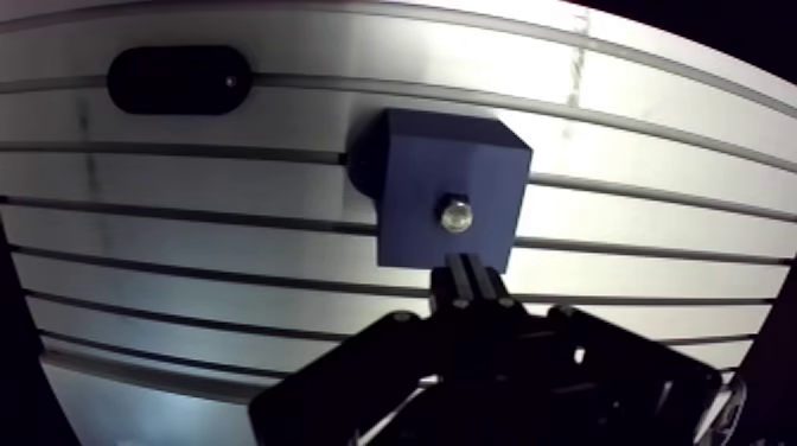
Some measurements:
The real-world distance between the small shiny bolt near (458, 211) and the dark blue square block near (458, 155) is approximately 0.03 m.
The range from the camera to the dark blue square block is 0.22 m.
